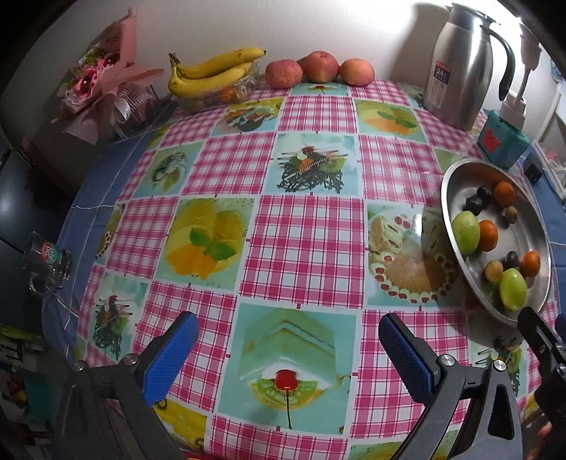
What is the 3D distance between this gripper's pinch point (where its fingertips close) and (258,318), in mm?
83

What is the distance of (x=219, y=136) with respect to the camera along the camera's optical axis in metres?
0.32

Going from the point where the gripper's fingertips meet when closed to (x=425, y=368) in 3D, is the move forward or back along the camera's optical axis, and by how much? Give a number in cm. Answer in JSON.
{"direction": "back", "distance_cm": 7.0}

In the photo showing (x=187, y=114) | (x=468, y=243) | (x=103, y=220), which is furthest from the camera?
(x=187, y=114)

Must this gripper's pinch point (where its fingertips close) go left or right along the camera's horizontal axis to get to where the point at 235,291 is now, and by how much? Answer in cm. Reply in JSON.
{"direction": "left", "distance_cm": 5.3}

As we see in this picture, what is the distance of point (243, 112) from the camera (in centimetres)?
34.1

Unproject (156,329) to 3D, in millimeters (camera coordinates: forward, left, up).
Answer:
(208, 151, -93)

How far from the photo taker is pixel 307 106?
0.32 m

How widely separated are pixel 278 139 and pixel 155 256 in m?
0.24

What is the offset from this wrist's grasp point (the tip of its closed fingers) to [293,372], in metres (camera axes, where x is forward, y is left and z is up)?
(0.045, -0.006, -0.077)

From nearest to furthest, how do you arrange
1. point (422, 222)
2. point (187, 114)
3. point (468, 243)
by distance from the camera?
1. point (468, 243)
2. point (422, 222)
3. point (187, 114)

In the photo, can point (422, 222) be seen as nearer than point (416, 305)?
No

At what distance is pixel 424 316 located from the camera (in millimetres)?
179

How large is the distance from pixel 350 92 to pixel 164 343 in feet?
1.56

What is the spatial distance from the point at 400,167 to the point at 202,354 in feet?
1.07

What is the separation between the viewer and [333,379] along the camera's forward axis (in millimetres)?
166

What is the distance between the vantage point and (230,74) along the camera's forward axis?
0.32 metres

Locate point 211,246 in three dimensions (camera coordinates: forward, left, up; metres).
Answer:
(0.242, 0.087, 0.003)

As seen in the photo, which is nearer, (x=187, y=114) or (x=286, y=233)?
(x=286, y=233)

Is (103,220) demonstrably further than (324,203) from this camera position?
Yes

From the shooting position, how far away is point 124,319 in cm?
21.7

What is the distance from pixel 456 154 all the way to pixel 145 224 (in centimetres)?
50.5

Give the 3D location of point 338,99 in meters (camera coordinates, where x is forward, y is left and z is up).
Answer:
(0.327, -0.097, 0.279)

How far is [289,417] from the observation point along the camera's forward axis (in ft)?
0.51

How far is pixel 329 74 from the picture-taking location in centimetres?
34.0

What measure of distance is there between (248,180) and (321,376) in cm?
24.4

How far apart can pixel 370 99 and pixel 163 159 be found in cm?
40.7
